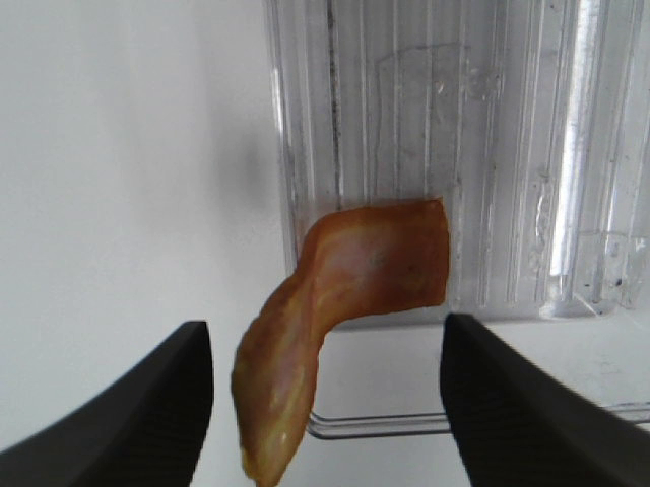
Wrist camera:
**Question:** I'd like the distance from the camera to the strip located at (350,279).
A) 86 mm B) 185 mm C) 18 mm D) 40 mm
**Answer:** B

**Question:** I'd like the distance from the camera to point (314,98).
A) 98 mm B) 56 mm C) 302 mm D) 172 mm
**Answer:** D

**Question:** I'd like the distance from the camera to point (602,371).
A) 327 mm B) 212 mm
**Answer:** B

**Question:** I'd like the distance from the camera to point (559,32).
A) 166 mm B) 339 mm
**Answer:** A

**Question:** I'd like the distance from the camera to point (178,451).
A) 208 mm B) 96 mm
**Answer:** B

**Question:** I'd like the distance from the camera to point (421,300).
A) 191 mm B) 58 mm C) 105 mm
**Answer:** A

